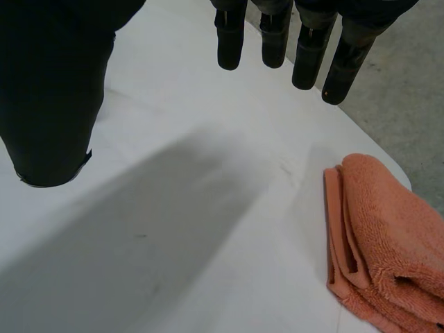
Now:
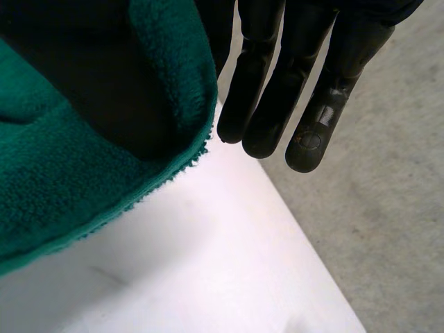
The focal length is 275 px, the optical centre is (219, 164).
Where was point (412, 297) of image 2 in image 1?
[443, 115]
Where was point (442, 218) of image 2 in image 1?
out of view
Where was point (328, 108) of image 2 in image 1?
moved
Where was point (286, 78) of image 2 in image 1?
moved
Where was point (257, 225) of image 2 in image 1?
[263, 74]
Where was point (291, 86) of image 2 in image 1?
moved
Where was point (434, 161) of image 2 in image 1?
out of view
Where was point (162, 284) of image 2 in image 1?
[166, 102]
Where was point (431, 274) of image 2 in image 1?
out of view
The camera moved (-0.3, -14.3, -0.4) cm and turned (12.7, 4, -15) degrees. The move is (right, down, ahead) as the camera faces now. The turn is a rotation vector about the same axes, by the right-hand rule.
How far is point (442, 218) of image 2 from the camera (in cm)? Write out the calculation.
Same point in image 1: out of view, so can't triangulate
Depth by eye ≈ 53.2 cm
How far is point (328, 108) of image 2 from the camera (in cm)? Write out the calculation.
Same point in image 1: it moved, so can't triangulate
Depth by eye ≈ 11.6 cm
